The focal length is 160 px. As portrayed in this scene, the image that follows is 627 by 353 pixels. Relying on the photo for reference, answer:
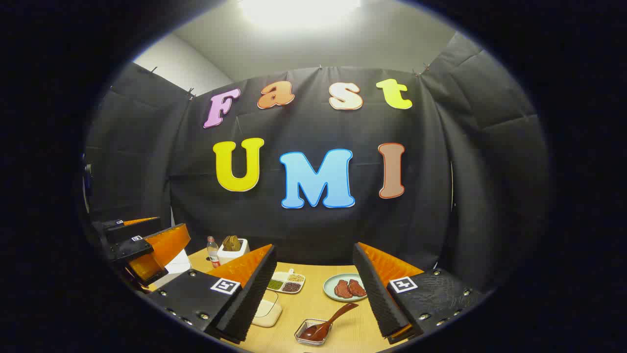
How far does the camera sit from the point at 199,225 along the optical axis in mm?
727

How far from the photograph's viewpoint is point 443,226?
0.621m

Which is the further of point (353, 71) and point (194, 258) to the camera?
point (353, 71)

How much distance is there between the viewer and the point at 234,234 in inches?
28.98

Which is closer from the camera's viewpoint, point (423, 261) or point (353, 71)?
point (423, 261)

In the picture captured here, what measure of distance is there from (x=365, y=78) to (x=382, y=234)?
1.057 metres

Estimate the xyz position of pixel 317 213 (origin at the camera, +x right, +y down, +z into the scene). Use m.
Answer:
(0.012, 0.180, 0.721)

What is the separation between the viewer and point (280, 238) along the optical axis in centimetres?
72.3

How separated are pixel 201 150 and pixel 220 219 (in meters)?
0.472

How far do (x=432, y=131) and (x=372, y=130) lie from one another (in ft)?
1.276

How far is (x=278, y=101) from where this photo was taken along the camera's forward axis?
0.780m

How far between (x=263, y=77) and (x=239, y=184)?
2.648 feet

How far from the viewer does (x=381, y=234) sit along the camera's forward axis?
69.1cm

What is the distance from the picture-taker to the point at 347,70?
801mm

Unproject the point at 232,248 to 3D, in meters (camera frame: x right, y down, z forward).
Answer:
(-0.351, 0.335, 0.546)

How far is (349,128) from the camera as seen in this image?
750 millimetres

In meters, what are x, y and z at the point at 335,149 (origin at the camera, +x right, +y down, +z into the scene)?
(0.097, -0.162, 0.742)

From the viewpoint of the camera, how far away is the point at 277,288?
476 millimetres

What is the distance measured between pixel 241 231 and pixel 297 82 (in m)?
1.028

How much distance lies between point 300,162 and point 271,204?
10.67 inches
